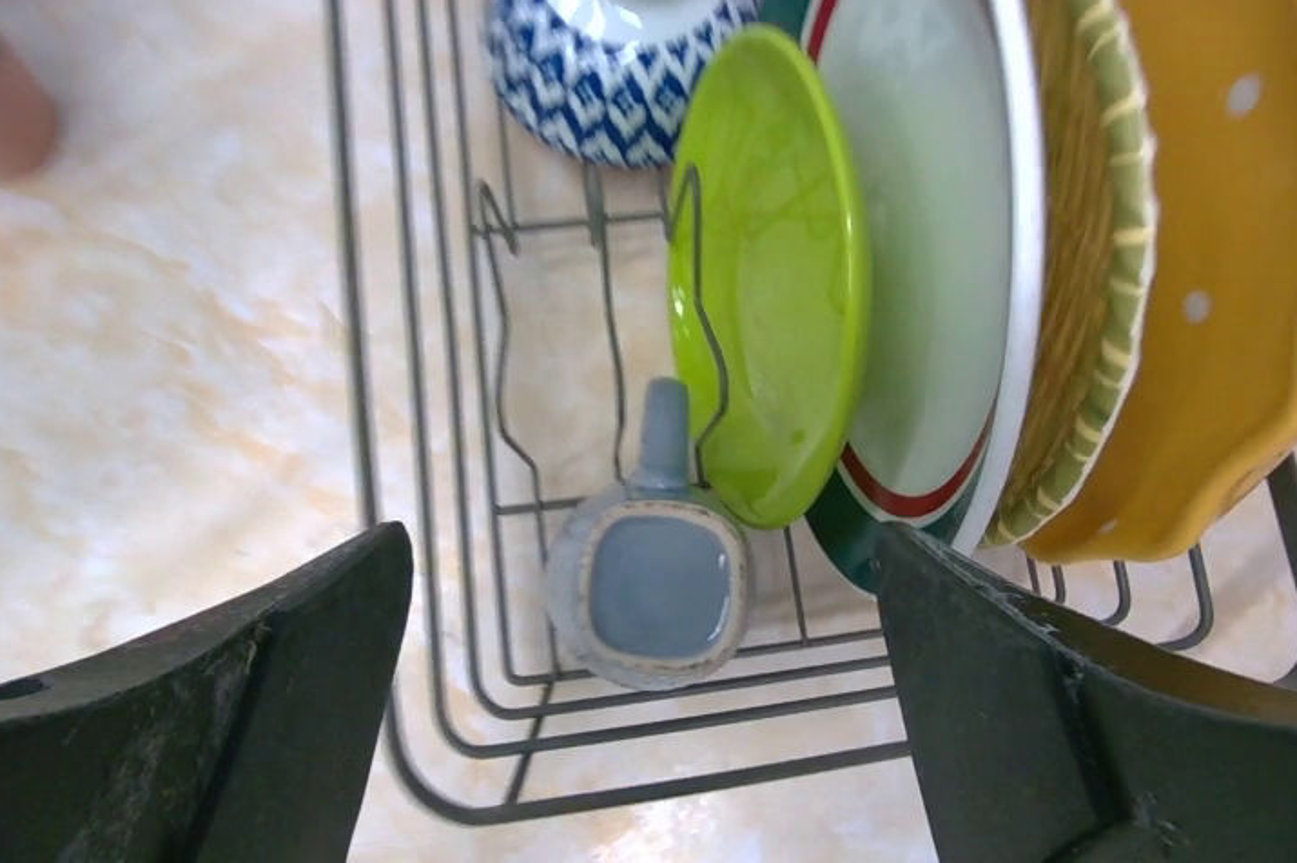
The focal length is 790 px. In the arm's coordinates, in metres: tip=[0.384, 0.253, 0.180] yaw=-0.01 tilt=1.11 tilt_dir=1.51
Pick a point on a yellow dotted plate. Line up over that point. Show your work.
Yellow dotted plate: at (1256, 265)
Where the gripper would land: (625, 561)
Offset right in the picture ≈ 0.127 m
Offset up in the picture ≈ 0.058 m
Picture right, in the arm's axes = (cos(yaw), sin(yaw)) = (cos(-0.01), sin(-0.01)) = (1.000, -0.010)
Picture up, in the arm's axes = (-sin(yaw), cos(yaw)) = (0.010, 1.000)
Move = offset right × picture right + offset up × picture up = 0.127 × (1.000, -0.010) + 0.058 × (0.010, 1.000) = (0.128, 0.057) m
Goal = tip + move = (0.384, 0.253) + (0.128, 0.057) = (0.512, 0.310) m
Length of the move = √(0.128² + 0.057²) = 0.140 m
Lined up before the move (within 0.02 m)? 0.140 ≥ 0.02, so no
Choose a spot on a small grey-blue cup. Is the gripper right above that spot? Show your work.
Small grey-blue cup: at (653, 593)
Where the gripper would land: (625, 561)
Offset right in the picture ≈ 0.007 m
Offset up in the picture ≈ -0.008 m
Picture right, in the arm's axes = (cos(yaw), sin(yaw)) = (cos(-0.01), sin(-0.01)) = (1.000, -0.010)
Picture up, in the arm's axes = (-sin(yaw), cos(yaw)) = (0.010, 1.000)
Move = offset right × picture right + offset up × picture up = 0.007 × (1.000, -0.010) + (-0.008) × (0.010, 1.000) = (0.007, -0.008) m
Goal = tip + move = (0.384, 0.253) + (0.007, -0.008) = (0.391, 0.245) m
Length of the move = √(0.007² + (-0.008)²) = 0.011 m
Lined up (within 0.02 m)? 0.011 < 0.02, so yes
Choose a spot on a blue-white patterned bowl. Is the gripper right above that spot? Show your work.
Blue-white patterned bowl: at (612, 75)
Where the gripper would land: (625, 561)
Offset right in the picture ≈ -0.006 m
Offset up in the picture ≈ 0.173 m
Picture right, in the arm's axes = (cos(yaw), sin(yaw)) = (cos(-0.01), sin(-0.01)) = (1.000, -0.010)
Picture up, in the arm's axes = (-sin(yaw), cos(yaw)) = (0.010, 1.000)
Move = offset right × picture right + offset up × picture up = -0.006 × (1.000, -0.010) + 0.173 × (0.010, 1.000) = (-0.004, 0.173) m
Goal = tip + move = (0.384, 0.253) + (-0.004, 0.173) = (0.380, 0.426) m
Length of the move = √((-0.004)² + 0.173²) = 0.173 m
Lined up (within 0.02 m)? 0.173 ≥ 0.02, so no
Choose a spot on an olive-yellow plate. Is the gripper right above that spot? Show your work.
Olive-yellow plate: at (1083, 265)
Where the gripper would land: (625, 561)
Offset right in the picture ≈ 0.097 m
Offset up in the picture ≈ 0.063 m
Picture right, in the arm's axes = (cos(yaw), sin(yaw)) = (cos(-0.01), sin(-0.01)) = (1.000, -0.010)
Picture up, in the arm's axes = (-sin(yaw), cos(yaw)) = (0.010, 1.000)
Move = offset right × picture right + offset up × picture up = 0.097 × (1.000, -0.010) + 0.063 × (0.010, 1.000) = (0.098, 0.062) m
Goal = tip + move = (0.384, 0.253) + (0.098, 0.062) = (0.482, 0.315) m
Length of the move = √(0.098² + 0.062²) = 0.116 m
Lined up (within 0.02 m)? 0.116 ≥ 0.02, so no
